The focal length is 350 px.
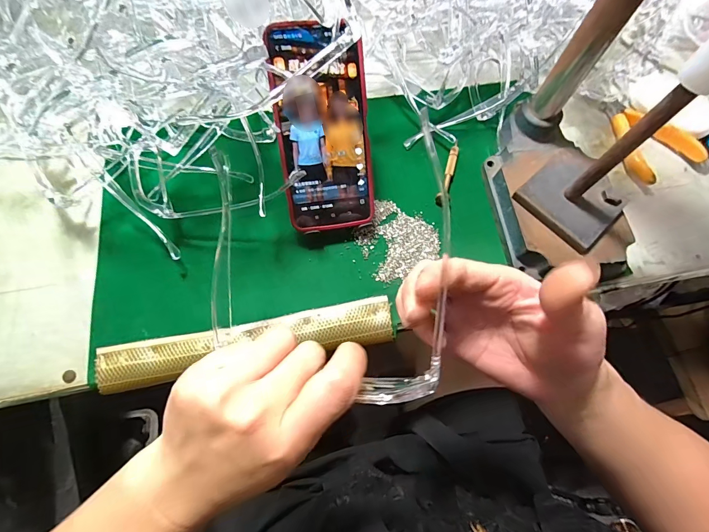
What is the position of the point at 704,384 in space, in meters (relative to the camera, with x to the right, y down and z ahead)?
(0.630, 0.213, 0.625)

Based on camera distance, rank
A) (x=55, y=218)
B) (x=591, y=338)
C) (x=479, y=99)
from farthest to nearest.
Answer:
(x=479, y=99)
(x=55, y=218)
(x=591, y=338)

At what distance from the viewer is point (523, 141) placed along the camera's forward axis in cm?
36.9

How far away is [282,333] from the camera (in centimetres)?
19.1

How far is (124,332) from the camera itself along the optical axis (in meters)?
0.305

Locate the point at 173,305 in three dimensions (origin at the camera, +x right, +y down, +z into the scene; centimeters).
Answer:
(-16.7, 3.6, 31.8)

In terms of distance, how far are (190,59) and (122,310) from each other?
0.241 meters

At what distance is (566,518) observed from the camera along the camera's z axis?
21.7 cm

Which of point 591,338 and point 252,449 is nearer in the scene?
point 252,449

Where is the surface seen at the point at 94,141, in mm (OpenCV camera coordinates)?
(-241, -115, 318)

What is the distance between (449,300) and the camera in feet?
0.754

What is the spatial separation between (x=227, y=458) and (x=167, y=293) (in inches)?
8.20

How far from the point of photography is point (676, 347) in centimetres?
65.1

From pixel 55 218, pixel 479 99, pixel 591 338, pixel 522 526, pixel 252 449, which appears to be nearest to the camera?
pixel 252 449

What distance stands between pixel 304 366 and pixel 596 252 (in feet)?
0.954

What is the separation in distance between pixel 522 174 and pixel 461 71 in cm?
15.7

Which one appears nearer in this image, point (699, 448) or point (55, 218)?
point (699, 448)

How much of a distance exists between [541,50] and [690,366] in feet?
2.113

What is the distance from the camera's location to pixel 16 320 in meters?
0.307

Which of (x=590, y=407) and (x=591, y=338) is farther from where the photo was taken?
(x=590, y=407)

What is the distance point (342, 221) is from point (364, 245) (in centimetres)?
3.5

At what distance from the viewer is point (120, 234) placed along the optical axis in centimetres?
34.2

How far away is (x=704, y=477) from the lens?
0.254 metres
